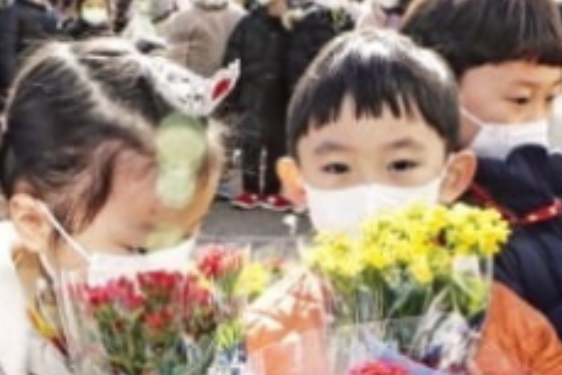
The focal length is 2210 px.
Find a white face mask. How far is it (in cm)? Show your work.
Location: (126, 261)
Opposite edges: (65, 243), (190, 263)
Apparent size = sqrt((190 - 65)^2 + (263 - 243)^2) = 127 px
Real size ≈ 10.9 cm
Depth = focal length * real size / apparent size = 2210 * 10.9 / 127 = 189.7 cm
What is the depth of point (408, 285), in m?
1.904
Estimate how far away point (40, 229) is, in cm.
201.4
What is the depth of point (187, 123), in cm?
209.1
